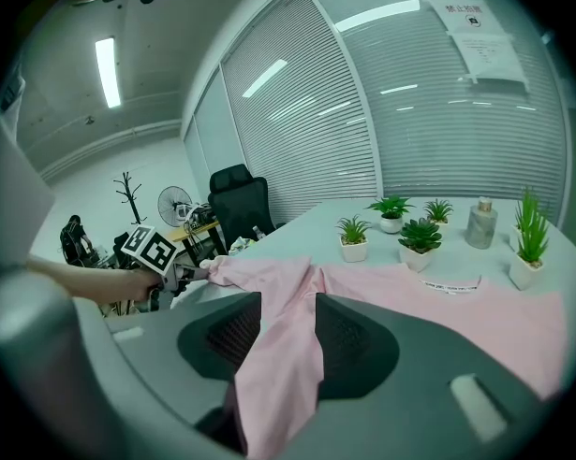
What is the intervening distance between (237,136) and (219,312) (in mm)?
1522

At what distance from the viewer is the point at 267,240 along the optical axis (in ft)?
1.666

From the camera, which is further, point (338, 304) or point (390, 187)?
point (390, 187)

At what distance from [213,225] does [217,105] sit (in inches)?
53.73

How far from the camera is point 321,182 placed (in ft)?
2.830

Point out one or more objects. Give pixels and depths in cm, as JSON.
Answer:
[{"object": "pink cloth", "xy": [279, 357], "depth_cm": 14.2}]

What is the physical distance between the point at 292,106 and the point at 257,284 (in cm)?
100.3

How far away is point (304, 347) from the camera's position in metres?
0.147

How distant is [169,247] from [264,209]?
95.1 cm

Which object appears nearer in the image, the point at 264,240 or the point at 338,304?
the point at 338,304

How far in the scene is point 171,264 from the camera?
0.231m

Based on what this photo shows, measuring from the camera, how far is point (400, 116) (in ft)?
1.384

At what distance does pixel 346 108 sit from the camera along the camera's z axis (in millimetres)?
555

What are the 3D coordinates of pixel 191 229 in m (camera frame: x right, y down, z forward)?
(-0.895, 0.000, 1.172)

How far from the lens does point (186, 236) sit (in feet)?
3.629

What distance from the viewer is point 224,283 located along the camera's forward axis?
314mm

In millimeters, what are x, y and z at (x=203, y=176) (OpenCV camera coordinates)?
(-1524, -965, 2248)

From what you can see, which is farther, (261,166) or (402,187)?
(261,166)
